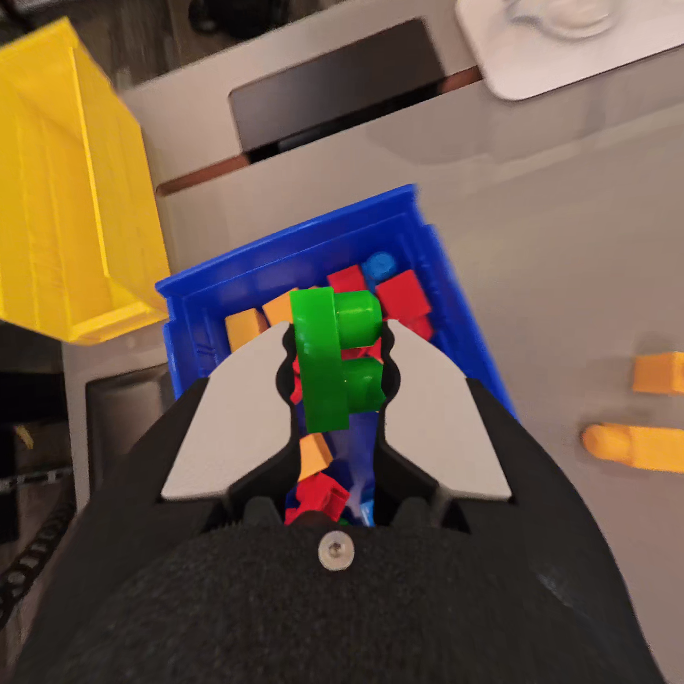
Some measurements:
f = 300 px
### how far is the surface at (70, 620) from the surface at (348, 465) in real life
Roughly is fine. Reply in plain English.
The surface at (348, 465) and the surface at (70, 620) sit about 26 centimeters from each other.

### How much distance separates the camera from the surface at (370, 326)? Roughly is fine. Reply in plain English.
From the lens, the surface at (370, 326) is about 13 centimeters away.

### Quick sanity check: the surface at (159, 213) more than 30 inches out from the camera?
No

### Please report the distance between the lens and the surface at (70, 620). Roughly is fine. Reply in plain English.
Looking through the camera, the surface at (70, 620) is about 4 centimeters away.

